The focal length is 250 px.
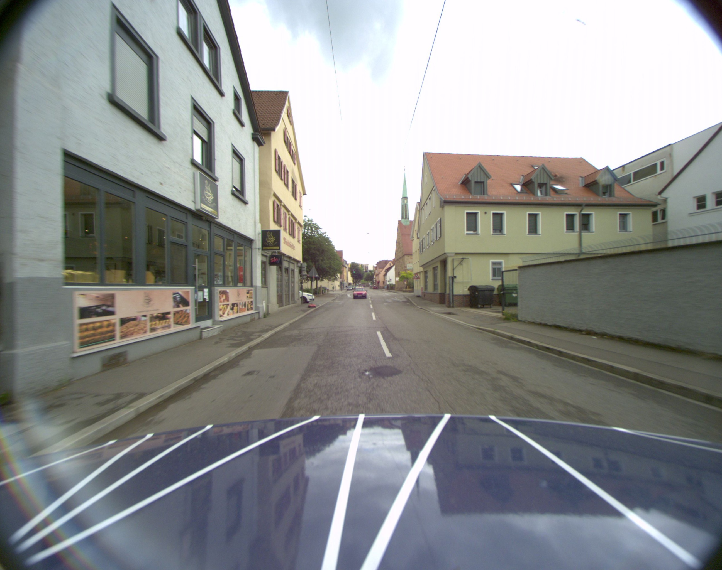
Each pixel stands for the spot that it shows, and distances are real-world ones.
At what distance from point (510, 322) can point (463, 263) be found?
725cm

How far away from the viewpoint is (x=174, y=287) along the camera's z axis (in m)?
6.54

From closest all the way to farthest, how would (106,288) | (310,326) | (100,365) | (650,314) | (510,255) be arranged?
(100,365), (106,288), (650,314), (310,326), (510,255)

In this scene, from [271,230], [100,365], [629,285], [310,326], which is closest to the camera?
[100,365]

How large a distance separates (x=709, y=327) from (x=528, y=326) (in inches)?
182

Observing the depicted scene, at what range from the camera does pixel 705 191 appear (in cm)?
1688

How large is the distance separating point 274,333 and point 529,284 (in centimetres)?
935

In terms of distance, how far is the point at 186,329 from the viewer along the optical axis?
22.4 feet

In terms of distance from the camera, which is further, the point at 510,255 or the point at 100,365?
the point at 510,255

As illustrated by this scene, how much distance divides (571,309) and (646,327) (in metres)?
1.95

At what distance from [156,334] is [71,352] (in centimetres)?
172

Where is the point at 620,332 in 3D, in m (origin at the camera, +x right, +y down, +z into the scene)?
(6.27, 1.09, 6.16)

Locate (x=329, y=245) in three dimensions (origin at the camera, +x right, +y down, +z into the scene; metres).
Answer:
(-4.86, -6.23, 37.41)

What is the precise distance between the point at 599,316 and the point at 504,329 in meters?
2.71

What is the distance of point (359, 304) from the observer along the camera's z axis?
21.8 m

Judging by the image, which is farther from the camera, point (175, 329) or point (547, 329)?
point (547, 329)

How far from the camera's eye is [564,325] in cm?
777

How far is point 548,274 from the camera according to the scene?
835 cm

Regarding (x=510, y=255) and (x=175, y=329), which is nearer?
(x=175, y=329)

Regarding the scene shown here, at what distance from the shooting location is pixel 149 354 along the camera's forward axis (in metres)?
5.45

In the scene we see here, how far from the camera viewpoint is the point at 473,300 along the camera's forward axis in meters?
16.0

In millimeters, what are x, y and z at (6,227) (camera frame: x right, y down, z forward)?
(-4623, -785, 3294)

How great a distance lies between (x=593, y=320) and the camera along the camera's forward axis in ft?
22.4
